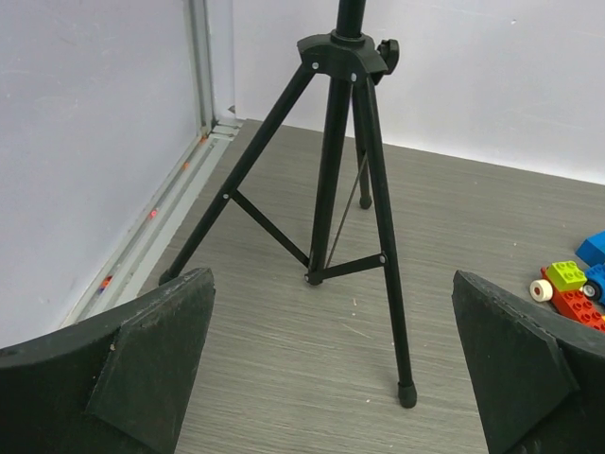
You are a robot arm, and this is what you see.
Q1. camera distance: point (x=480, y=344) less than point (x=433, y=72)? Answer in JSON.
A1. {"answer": true}

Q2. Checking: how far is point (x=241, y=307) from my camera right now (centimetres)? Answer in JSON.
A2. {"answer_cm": 46.8}

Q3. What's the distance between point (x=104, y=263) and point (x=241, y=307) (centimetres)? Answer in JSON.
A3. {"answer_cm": 20.3}

